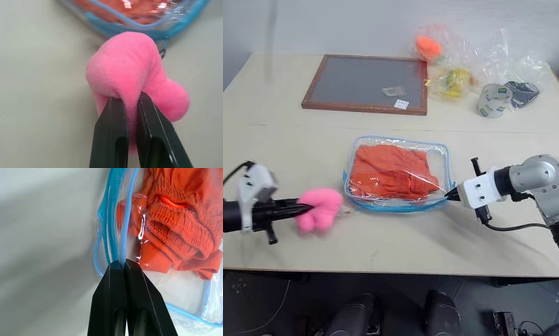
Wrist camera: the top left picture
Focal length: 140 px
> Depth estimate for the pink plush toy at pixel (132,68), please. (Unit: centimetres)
7.9 cm
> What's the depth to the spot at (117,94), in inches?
2.8 in
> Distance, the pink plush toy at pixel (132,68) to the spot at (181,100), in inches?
2.1 in
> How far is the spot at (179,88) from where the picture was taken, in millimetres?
108 mm
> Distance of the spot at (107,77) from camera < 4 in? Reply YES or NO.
YES
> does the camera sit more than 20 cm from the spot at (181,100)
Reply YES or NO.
NO
